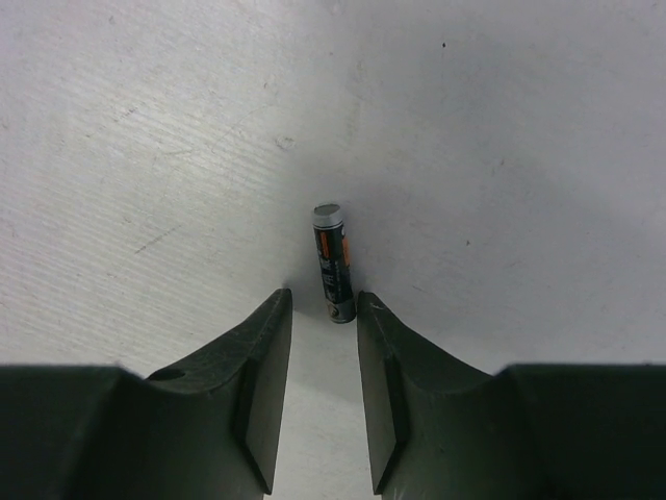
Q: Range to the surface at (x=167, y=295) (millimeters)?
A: Looks like 153 millimeters.
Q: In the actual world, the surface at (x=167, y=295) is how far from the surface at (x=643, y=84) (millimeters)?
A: roughly 164 millimeters
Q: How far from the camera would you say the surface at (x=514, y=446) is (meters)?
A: Roughly 0.032 meters.
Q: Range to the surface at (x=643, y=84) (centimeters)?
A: About 11.0 centimeters from the camera.
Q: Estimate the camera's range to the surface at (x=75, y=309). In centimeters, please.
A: Depth: 15.8 centimeters.
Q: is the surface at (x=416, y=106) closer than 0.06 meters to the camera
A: no
